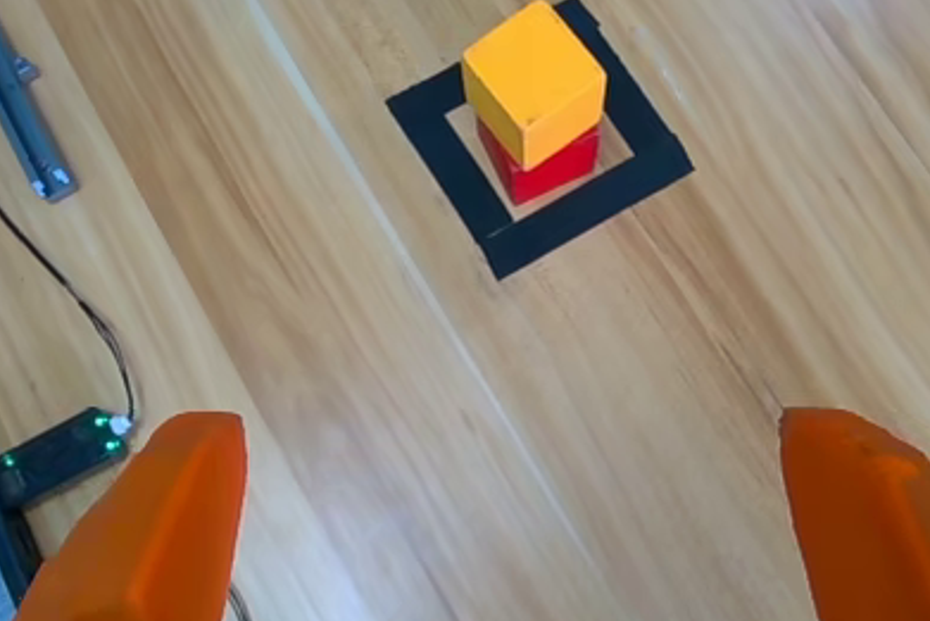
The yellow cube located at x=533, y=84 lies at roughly 14 inches from the camera.
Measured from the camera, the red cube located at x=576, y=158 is 16 inches away.
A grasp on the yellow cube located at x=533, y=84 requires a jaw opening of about 2 inches.
